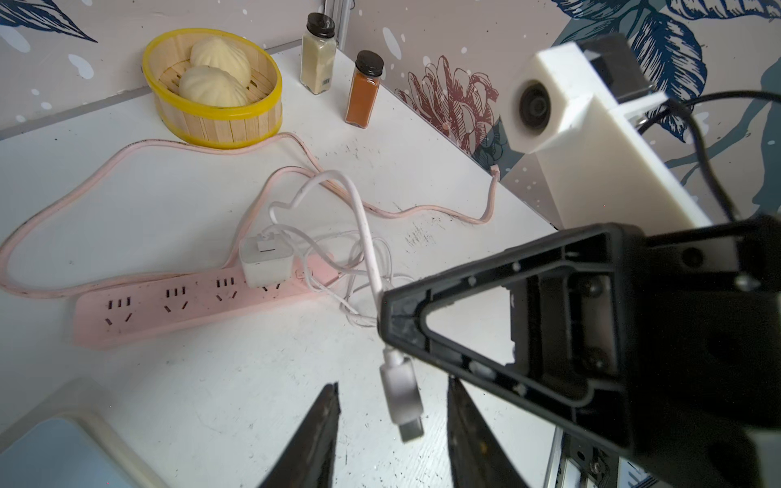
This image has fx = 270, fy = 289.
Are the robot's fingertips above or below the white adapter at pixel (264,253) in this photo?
below
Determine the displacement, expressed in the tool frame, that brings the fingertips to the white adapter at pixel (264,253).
left 4.5 inches / down 1.4 inches / forward 6.1 inches
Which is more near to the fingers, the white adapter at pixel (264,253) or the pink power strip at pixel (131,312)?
the white adapter
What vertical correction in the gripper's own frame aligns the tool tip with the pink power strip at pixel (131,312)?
down 3.1 inches
